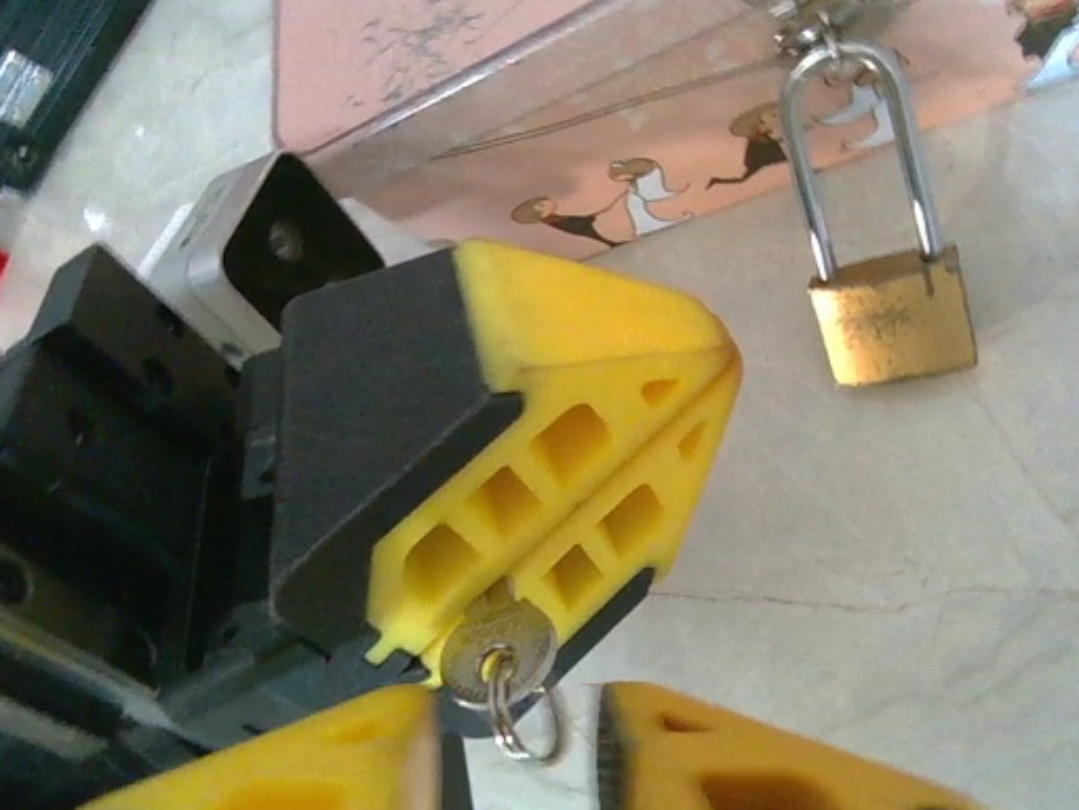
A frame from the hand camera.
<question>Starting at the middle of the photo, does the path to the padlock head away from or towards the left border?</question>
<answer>away from</answer>
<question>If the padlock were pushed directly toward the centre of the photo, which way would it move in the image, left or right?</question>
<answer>left</answer>
